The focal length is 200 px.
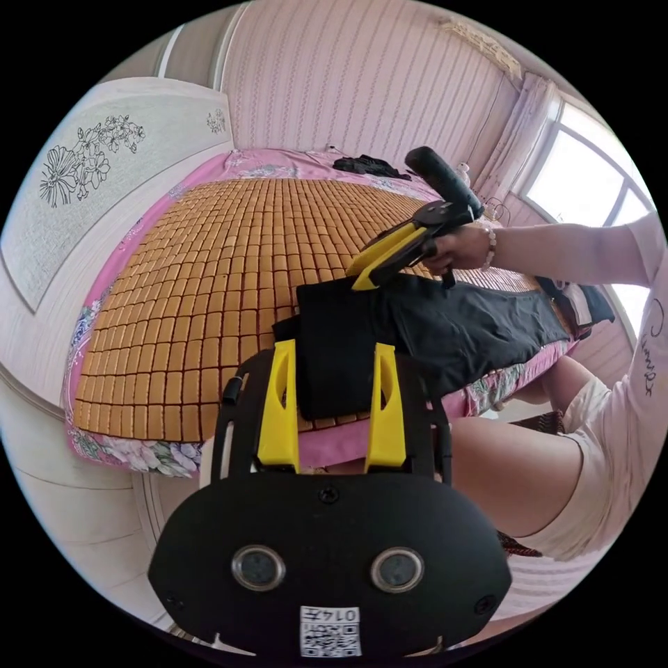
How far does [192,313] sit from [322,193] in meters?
0.691

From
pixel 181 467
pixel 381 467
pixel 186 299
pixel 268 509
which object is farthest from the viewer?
pixel 186 299

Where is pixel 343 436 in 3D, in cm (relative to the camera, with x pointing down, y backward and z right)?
(13.0, -24.7, 0.8)

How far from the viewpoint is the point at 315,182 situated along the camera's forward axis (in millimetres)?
746

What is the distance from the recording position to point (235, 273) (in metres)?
0.344

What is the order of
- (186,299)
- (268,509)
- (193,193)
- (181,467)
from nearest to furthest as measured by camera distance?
(268,509) < (181,467) < (186,299) < (193,193)

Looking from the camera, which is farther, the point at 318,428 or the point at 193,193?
the point at 193,193

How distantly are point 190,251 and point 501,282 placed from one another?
1.053m

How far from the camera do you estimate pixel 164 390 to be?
20.9 centimetres

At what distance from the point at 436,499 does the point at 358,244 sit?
523 mm

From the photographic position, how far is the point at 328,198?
63.6 centimetres

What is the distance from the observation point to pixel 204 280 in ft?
1.049

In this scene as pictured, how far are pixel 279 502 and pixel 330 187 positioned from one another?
1004 millimetres

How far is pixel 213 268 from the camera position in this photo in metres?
0.340

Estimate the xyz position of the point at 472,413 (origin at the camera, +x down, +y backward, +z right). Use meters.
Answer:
(0.146, -0.320, 0.268)

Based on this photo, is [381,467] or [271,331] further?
[271,331]

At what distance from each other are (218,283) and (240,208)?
36.8cm

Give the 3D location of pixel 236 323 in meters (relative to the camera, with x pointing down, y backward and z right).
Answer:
(-0.026, -0.287, -0.160)

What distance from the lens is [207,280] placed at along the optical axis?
1.053ft

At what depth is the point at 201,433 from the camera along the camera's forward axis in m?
0.199

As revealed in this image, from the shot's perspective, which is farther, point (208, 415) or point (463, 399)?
point (463, 399)

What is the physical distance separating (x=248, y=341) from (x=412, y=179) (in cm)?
194.7

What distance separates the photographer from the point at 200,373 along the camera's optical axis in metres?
0.236
